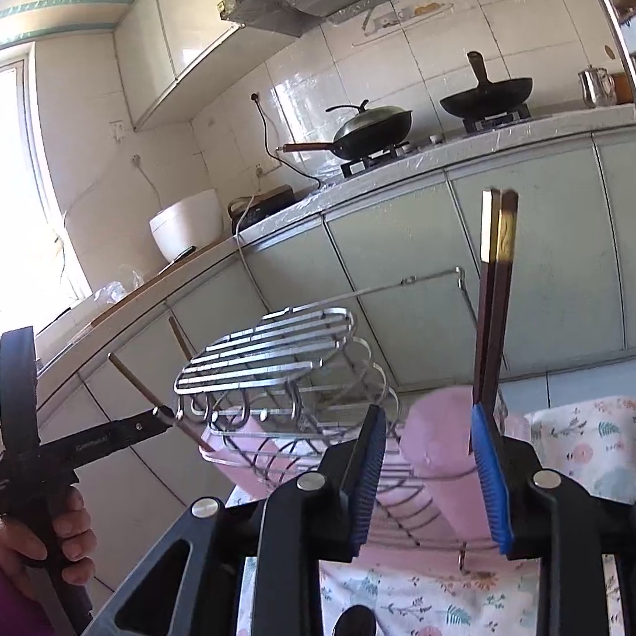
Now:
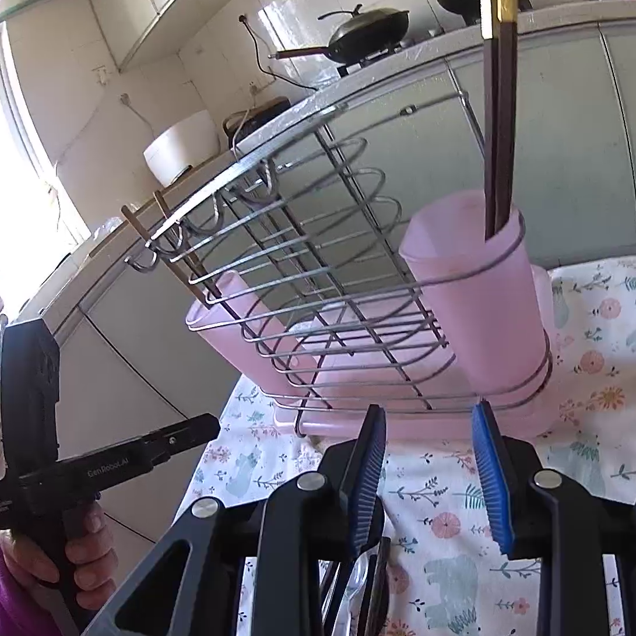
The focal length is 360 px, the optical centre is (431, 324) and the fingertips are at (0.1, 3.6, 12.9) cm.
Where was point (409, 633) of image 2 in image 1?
out of view
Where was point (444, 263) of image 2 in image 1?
[436, 466]
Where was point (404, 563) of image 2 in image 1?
out of view
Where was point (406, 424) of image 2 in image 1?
[396, 555]
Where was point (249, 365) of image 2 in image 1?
[246, 483]
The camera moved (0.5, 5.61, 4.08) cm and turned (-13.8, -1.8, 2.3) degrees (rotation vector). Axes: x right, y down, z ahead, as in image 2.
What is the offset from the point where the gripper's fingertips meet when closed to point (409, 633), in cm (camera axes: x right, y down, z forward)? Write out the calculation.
Same point in image 1: out of view, so can't triangulate
Depth ≈ 16.7 cm
Right of the camera ≈ -1.4 cm
Down from the camera ≈ 19.9 cm
Offset = (right, down, depth) - fingertips = (-1.4, 19.9, 16.7) - (0.1, 3.6, 12.9) = (-1.5, 16.3, 3.8) cm
Would the fingertips close on that exact spot? no
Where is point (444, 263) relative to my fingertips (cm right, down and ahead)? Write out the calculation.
Same point in image 1: (436, 466)
Lens distortion: too large to triangulate
Depth ≈ 15.3 cm
Right of the camera = (x - centre x) × depth / focal length = (444 - 431) × 15.3 / 360 = 0.6 cm
Down from the camera = (y - centre y) × depth / focal length = (263 - 324) × 15.3 / 360 = -2.6 cm
Offset = (right, down, depth) - fingertips = (0.6, -2.6, 15.3) - (0.1, 3.6, 12.9) = (0.5, -6.2, 2.4) cm
Would the fingertips close on that exact spot? no
